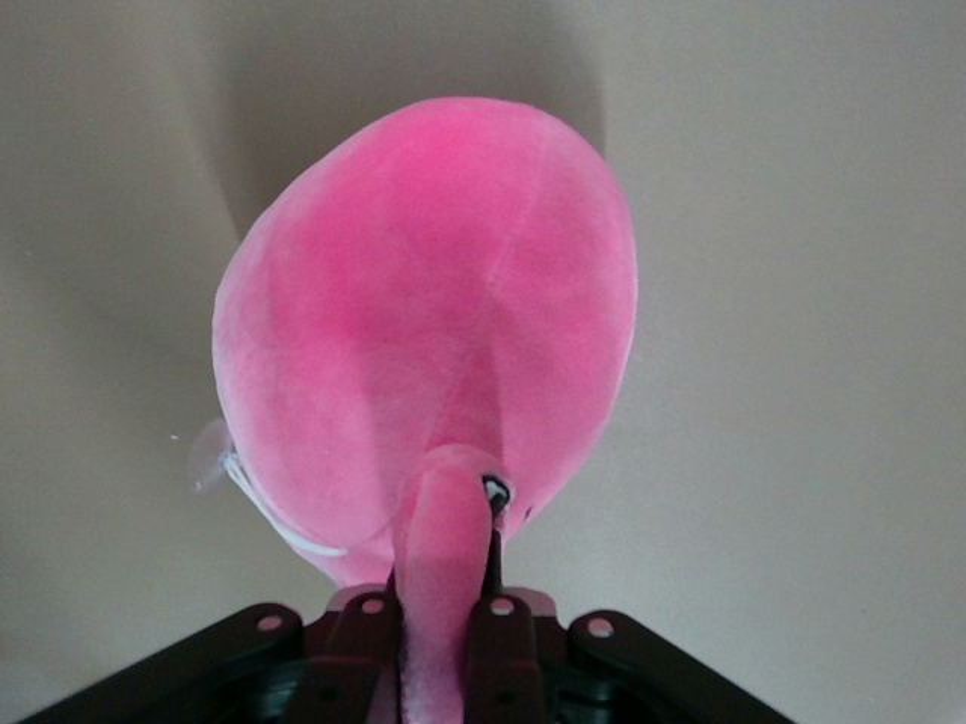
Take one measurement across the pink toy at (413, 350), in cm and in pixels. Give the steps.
True span ≈ 13.9 cm
Edges: (311, 562), (532, 107)
Span in the image = √((532 - 311)² + (562 - 107)²) = 506 px
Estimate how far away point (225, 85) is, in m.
0.21
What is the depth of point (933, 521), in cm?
32.6
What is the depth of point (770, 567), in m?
0.36
